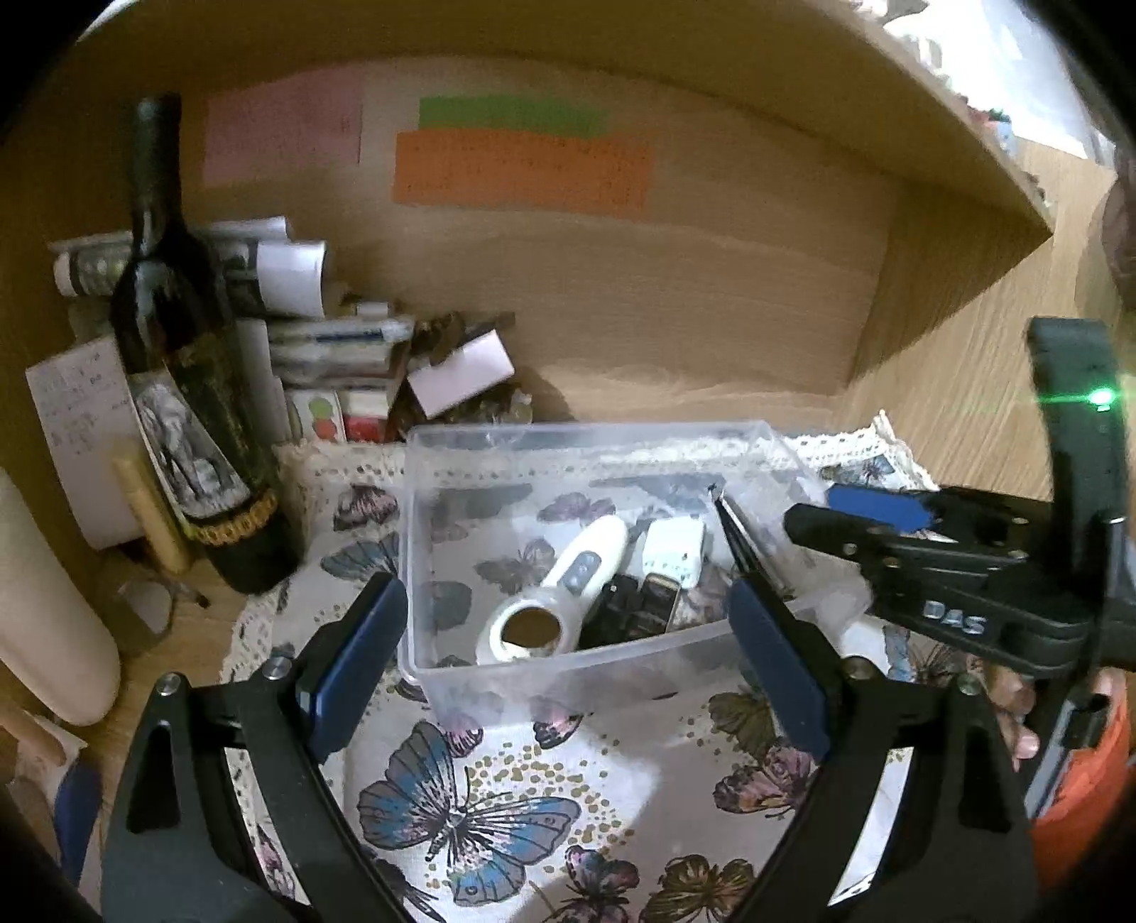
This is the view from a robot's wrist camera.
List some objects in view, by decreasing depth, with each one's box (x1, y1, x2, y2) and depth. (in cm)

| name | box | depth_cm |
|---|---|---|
| clear plastic box | [399, 421, 865, 730] | 30.3 |
| orange paper note | [393, 129, 652, 218] | 27.4 |
| roll of tape | [476, 586, 585, 665] | 19.4 |

